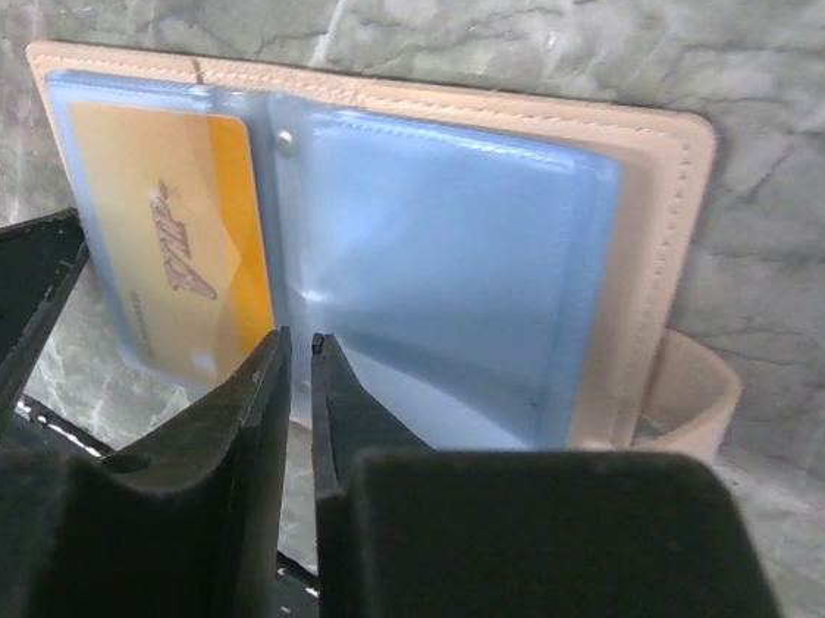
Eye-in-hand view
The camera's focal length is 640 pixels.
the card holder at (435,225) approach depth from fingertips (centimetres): 0.5
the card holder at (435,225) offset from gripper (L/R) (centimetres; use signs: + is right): +2.8
